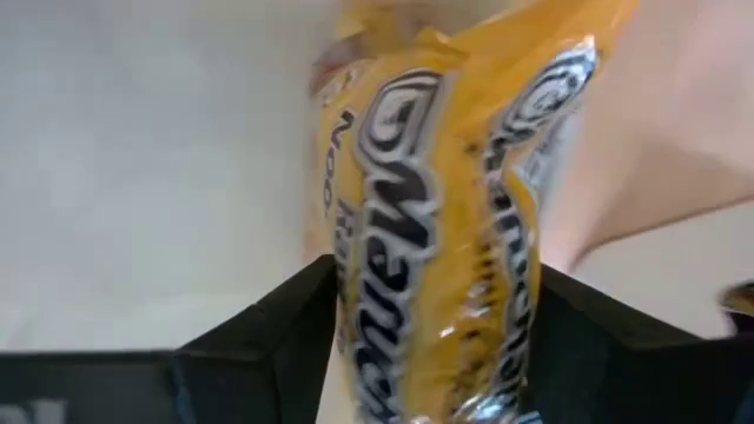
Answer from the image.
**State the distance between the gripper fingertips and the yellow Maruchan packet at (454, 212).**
4.4 cm

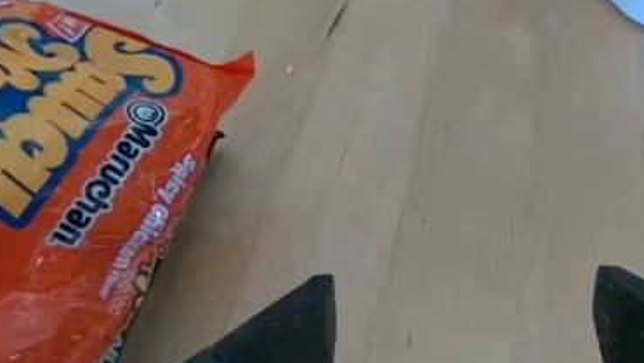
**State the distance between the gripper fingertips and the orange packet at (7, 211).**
11.3 cm

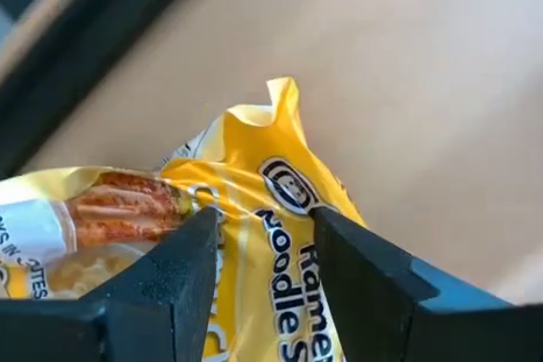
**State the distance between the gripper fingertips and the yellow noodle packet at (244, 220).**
1.3 cm

